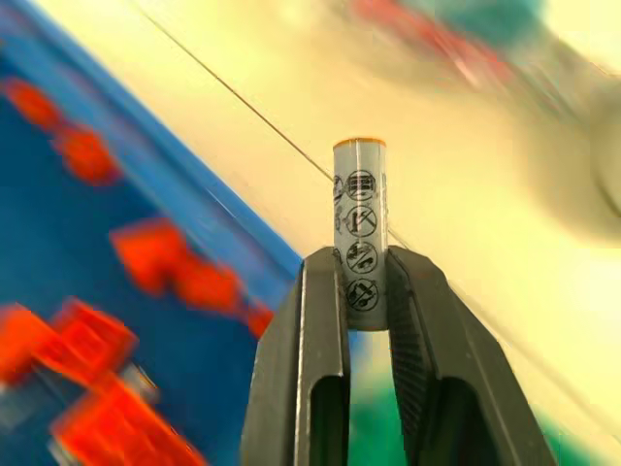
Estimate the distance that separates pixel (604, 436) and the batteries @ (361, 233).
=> 26.6 centimeters.
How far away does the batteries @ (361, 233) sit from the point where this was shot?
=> 9.4 centimeters.
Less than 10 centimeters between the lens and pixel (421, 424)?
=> Yes.
